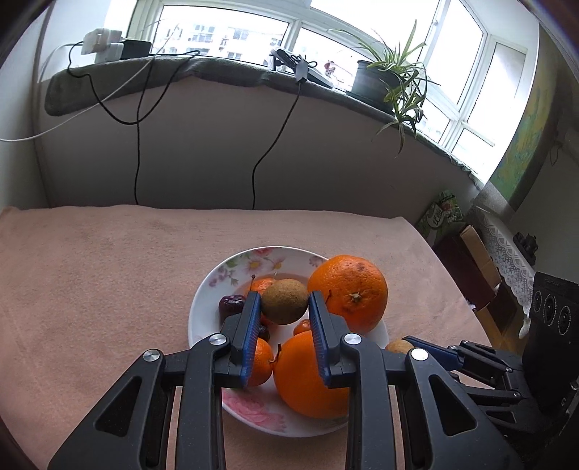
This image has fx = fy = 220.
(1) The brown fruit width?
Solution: ~25 millimeters
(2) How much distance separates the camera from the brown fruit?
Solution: ~110 millimeters
